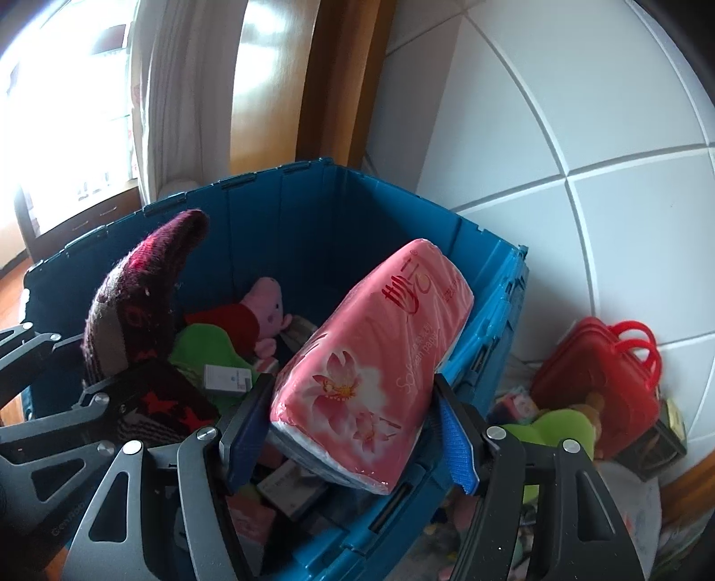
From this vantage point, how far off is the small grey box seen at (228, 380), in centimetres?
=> About 28.2 centimetres.
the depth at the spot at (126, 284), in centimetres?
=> About 9.3 centimetres.
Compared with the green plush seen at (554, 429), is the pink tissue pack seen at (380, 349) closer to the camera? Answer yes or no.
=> yes
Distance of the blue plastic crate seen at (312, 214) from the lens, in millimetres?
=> The depth is 496 millimetres.
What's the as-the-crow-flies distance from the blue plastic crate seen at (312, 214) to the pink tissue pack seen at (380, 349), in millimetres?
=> Straight line: 442 millimetres.
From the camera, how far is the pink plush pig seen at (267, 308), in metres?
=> It's roughly 0.434 metres from the lens.
